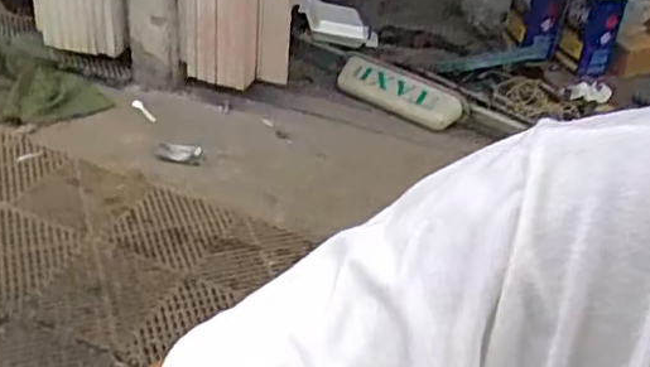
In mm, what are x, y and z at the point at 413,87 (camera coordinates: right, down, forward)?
(207, -225, 1761)

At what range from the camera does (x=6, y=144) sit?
5.150ft

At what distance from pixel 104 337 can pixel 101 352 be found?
3.2 cm

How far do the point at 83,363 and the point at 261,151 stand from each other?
2.205 feet

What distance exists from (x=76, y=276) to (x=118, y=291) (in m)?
0.085

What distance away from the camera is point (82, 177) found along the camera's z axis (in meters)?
1.497

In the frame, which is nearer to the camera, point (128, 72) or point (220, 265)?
point (220, 265)

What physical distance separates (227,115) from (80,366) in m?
0.845

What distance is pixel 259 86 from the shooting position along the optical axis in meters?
1.824

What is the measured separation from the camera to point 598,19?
1990mm

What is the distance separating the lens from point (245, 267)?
4.247 feet

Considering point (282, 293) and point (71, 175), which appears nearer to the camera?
point (282, 293)

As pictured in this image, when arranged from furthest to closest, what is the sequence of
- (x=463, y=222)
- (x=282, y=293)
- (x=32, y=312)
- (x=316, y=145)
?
(x=316, y=145)
(x=32, y=312)
(x=282, y=293)
(x=463, y=222)

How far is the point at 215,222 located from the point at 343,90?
63.1 cm

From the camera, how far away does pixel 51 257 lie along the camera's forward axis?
1313 mm

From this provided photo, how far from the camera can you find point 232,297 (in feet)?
4.053

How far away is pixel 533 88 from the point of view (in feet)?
6.132

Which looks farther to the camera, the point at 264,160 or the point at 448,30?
the point at 448,30

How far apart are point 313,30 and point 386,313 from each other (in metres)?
1.855

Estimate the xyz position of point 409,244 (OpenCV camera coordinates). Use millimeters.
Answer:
(30, 21, 266)

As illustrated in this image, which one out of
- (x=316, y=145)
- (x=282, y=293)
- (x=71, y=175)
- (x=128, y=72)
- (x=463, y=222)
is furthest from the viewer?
(x=128, y=72)

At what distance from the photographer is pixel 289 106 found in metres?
1.828

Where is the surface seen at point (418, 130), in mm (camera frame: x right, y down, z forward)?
(216, -123, 1737)
